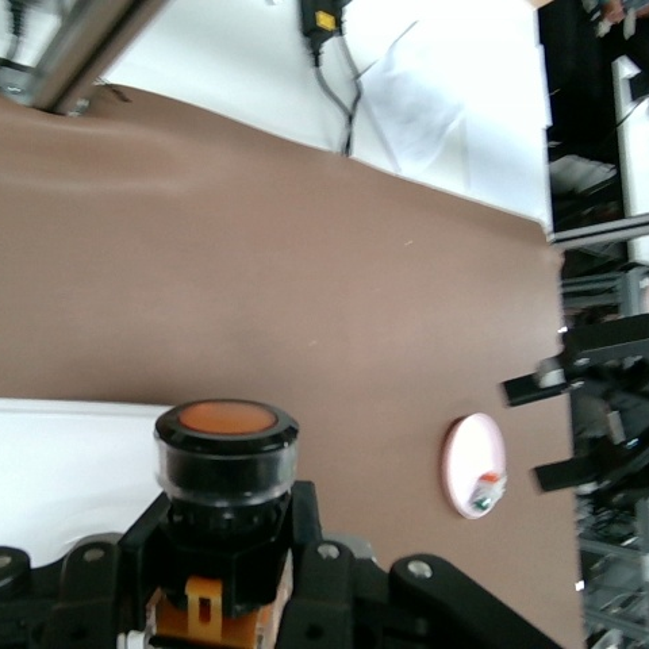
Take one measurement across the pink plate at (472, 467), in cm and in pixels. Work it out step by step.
Real size ~ 18.6 cm
Edge pixels: (473, 414), (473, 518)
Size in the image = 518 - 414 = 104 px
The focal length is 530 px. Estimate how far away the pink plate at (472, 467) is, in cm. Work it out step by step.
Depth = focal length * real size / size in the image = 530 * 18.6 / 104 = 94.8 cm
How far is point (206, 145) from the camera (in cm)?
63.4
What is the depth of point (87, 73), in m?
0.443
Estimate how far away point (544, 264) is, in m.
1.203
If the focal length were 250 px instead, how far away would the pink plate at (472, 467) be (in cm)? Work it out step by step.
Depth = focal length * real size / size in the image = 250 * 18.6 / 104 = 44.7 cm
